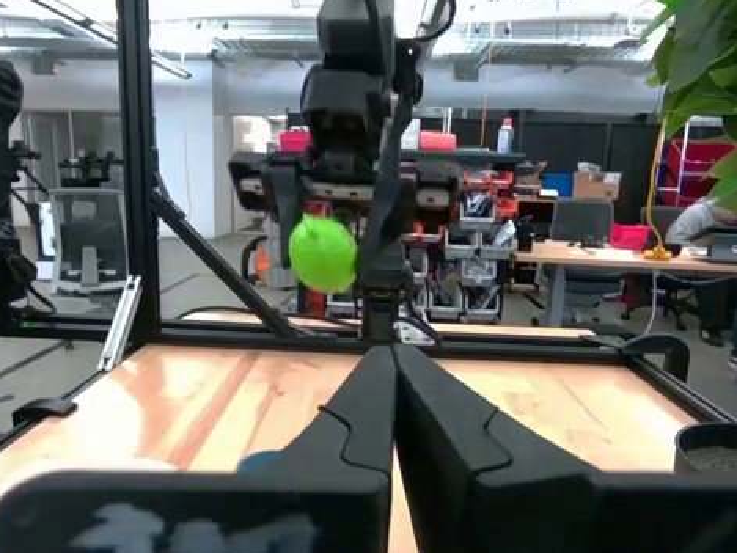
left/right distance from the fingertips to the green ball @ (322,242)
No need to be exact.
left by 2 cm
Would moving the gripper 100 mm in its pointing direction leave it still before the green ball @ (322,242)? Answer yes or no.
yes
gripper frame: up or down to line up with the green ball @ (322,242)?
down
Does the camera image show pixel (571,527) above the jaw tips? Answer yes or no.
no
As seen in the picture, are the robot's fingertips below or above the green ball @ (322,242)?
below
